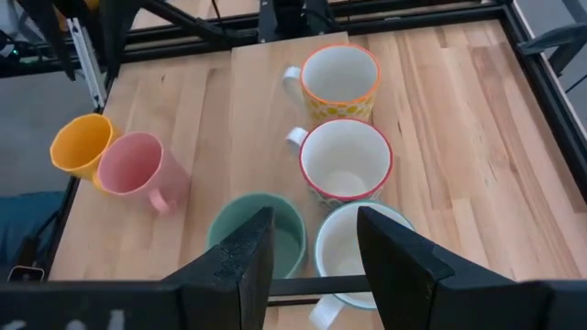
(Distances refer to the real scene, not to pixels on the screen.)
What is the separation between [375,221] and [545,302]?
0.054m

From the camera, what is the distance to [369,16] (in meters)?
0.551

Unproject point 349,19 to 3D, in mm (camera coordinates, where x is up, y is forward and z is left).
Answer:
(270, 542, -110)

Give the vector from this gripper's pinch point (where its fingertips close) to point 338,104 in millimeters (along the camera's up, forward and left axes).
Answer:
(82, 194, -39)

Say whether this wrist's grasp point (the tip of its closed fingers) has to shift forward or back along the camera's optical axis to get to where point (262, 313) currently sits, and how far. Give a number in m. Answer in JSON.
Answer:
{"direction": "back", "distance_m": 0.024}

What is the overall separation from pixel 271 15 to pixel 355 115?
13.74 inches

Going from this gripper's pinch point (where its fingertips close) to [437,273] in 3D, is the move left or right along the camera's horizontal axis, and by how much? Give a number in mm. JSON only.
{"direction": "right", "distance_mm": 20}

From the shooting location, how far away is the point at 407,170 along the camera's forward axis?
1.365 feet

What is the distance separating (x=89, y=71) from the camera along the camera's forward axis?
534 mm

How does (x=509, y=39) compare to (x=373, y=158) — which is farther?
(x=509, y=39)

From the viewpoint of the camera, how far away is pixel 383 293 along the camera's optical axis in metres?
0.083

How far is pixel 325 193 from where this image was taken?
0.847 ft

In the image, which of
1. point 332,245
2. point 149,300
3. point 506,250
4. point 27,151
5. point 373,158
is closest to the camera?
point 149,300

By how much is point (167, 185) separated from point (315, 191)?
0.219 meters

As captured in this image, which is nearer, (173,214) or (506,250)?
(506,250)

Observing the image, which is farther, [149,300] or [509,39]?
[509,39]

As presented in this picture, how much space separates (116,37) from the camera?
268 mm

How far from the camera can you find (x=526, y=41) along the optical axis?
0.456 m

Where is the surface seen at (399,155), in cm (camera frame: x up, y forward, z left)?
(1.6, 42.8, -15.8)

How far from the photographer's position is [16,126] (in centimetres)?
147.8

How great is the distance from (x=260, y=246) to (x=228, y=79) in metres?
0.506

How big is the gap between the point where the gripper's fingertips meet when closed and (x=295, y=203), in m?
0.280

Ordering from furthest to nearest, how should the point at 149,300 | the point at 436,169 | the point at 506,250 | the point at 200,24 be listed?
the point at 200,24
the point at 436,169
the point at 506,250
the point at 149,300

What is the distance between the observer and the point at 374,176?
0.289 metres

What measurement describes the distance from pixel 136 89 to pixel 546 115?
0.679 m

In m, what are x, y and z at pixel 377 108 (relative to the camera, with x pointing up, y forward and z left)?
(0.092, 0.469, -0.138)

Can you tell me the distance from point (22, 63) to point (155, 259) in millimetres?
548
